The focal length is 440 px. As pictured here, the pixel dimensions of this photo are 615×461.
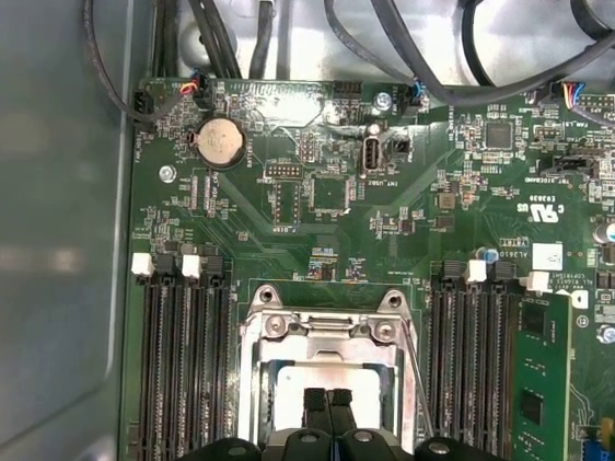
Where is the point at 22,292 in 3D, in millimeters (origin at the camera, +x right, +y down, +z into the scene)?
(-85, 19, 127)

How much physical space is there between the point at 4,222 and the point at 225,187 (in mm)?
90

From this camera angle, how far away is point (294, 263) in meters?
0.191

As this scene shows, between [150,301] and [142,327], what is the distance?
0.039 ft

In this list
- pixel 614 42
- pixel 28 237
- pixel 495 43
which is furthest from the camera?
pixel 495 43

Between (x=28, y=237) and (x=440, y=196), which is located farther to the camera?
(x=440, y=196)

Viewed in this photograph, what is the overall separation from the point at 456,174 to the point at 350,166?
1.85 inches

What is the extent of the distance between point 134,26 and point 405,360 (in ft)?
0.622

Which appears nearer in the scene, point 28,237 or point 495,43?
point 28,237

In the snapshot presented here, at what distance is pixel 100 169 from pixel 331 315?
11.1 cm

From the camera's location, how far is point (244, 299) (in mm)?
190

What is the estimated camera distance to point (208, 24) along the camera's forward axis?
0.206 metres

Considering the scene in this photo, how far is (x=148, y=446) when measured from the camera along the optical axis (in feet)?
0.606

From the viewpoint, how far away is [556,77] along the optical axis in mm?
183

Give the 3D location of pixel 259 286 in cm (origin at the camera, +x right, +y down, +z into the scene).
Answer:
(-2.1, 2.5, 19.0)

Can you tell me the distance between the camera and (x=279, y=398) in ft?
0.586

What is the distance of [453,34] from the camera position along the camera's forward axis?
209 mm

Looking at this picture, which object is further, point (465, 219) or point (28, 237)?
point (465, 219)

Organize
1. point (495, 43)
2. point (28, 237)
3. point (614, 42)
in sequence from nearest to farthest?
1. point (28, 237)
2. point (614, 42)
3. point (495, 43)

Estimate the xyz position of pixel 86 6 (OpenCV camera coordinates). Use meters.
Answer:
(-0.079, -0.080, 0.155)

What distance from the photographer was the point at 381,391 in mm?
181

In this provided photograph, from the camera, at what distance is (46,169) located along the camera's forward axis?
0.138 metres

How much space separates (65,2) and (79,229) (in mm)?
77
